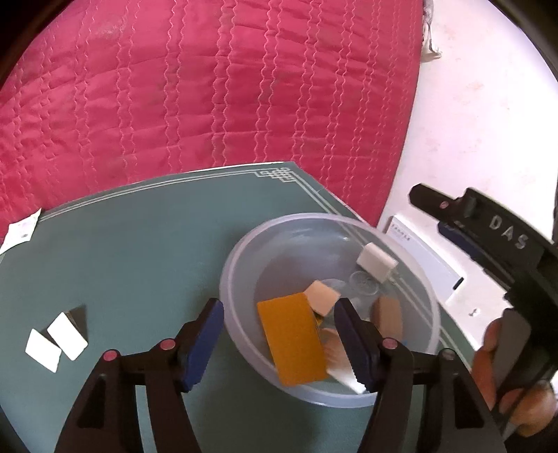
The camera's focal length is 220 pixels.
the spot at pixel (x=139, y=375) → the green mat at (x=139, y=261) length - 20 cm.
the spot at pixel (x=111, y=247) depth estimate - 23 cm.
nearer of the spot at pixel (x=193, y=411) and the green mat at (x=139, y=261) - The spot at pixel (x=193, y=411).
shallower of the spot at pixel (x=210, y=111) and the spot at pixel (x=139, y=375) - The spot at pixel (x=139, y=375).
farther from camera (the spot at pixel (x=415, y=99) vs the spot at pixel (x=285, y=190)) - The spot at pixel (x=415, y=99).
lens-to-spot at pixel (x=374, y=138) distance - 58 cm.
